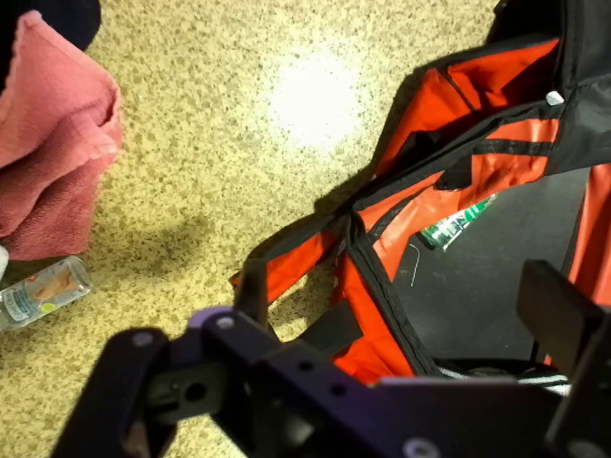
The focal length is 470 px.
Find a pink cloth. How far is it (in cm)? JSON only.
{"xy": [38, 150], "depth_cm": 34.8}
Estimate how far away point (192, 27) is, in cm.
39.8
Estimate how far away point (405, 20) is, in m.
0.442
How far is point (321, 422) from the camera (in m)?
0.079
